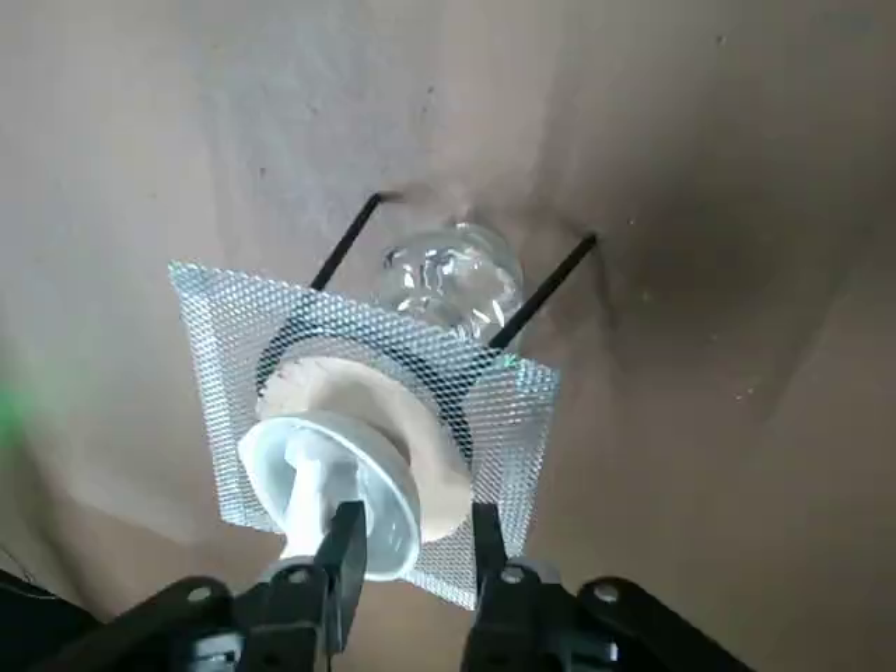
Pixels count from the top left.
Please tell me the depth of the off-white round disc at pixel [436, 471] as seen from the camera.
The camera is separated from the off-white round disc at pixel [436, 471] by 6.4 in.

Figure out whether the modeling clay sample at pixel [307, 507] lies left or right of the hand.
To line up with the modeling clay sample at pixel [307, 507], the gripper must shift left.

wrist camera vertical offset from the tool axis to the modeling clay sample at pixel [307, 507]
The gripper's vertical error to the modeling clay sample at pixel [307, 507], expressed in its own frame, is 0.3 in up.

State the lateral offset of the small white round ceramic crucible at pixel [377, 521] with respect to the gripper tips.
Laterally, the small white round ceramic crucible at pixel [377, 521] lies away from the gripper tips by 0.5 in to the left.

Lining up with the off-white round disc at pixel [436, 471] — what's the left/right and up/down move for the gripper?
Aiming the tool tip at the off-white round disc at pixel [436, 471] without moving forward requires 0.2 in to the right and 0.6 in up.

